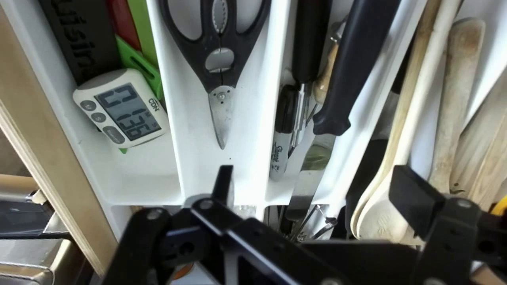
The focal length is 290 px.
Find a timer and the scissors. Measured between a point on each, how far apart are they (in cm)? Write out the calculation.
Timer: at (121, 107), depth ≈ 26.7 cm
Scissors: at (197, 56), depth ≈ 23.3 cm
Gap across the image ≈ 8.6 cm
Depth gap = 26.7 − 23.3 = 3.4 cm
Total distance = √(gap across the image² + depth gap²) = √(8.6² + 3.4²) = 9.2 cm
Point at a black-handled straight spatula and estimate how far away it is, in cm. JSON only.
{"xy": [336, 111], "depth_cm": 24.2}
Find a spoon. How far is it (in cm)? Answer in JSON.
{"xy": [413, 118], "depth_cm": 25.6}
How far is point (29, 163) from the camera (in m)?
0.231
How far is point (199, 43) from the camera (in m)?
0.226
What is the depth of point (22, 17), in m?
0.197
